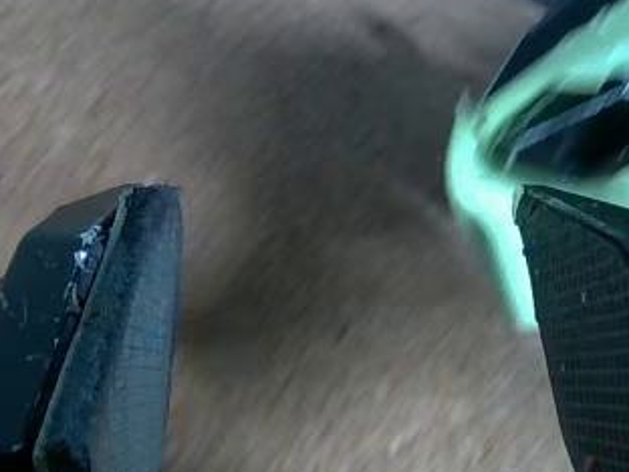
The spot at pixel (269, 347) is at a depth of 5.1 inches.
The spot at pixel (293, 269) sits 5.6 inches from the camera.
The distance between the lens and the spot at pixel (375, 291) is 5.8 inches.
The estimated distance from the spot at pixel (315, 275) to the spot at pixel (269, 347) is 0.8 inches.
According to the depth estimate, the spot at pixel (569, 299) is 3.7 inches from the camera.
